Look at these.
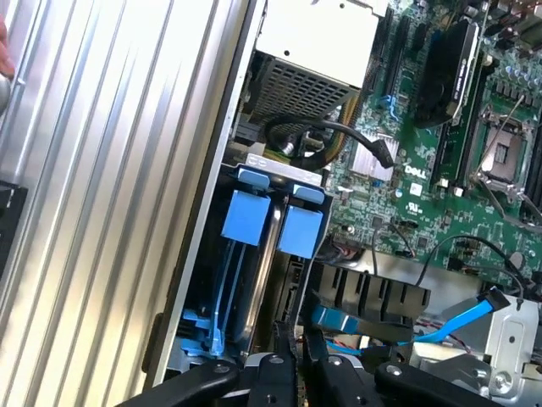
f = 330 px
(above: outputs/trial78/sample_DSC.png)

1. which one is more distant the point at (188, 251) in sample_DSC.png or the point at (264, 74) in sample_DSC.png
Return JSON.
{"answer": "point at (264, 74) in sample_DSC.png"}
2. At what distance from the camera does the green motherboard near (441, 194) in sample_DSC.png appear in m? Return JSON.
{"answer_m": 0.357}
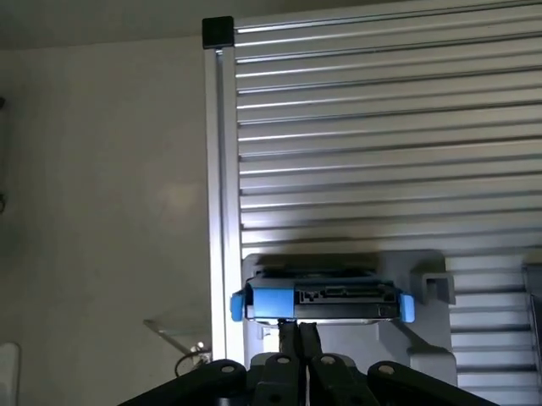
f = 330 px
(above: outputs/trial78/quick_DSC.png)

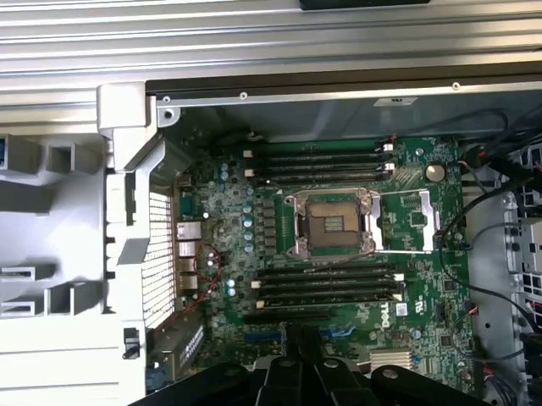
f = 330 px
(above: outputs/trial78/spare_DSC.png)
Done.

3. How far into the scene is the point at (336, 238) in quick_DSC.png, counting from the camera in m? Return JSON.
{"answer_m": 0.372}
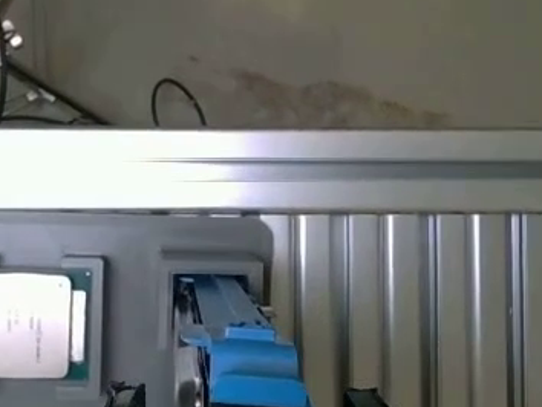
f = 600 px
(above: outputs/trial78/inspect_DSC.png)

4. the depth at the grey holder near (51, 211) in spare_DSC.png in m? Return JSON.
{"answer_m": 0.375}
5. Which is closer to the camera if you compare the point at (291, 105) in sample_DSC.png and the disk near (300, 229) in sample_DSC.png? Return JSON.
{"answer": "disk near (300, 229) in sample_DSC.png"}
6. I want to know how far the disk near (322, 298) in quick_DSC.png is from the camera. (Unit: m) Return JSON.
{"answer_m": 0.215}
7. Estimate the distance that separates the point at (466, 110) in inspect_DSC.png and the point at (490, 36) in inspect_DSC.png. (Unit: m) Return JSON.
{"answer_m": 0.155}
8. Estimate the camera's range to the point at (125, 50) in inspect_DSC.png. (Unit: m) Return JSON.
{"answer_m": 1.066}
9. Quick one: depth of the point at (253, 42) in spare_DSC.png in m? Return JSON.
{"answer_m": 0.394}
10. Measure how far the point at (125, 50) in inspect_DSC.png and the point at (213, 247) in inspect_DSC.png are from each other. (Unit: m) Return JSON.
{"answer_m": 0.894}
